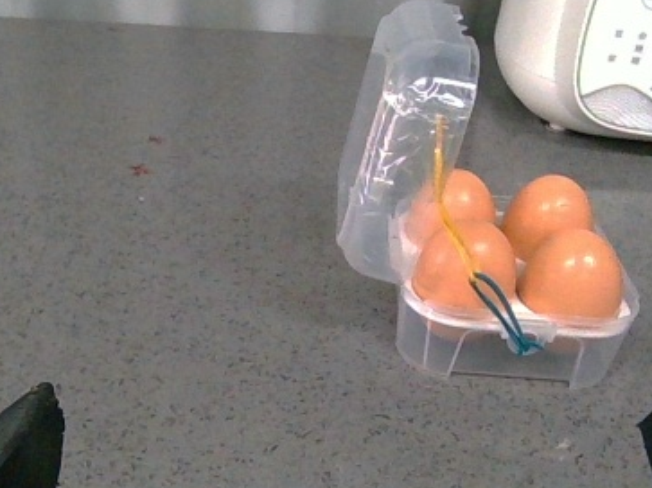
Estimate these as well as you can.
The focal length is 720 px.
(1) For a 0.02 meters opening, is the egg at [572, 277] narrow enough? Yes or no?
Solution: no
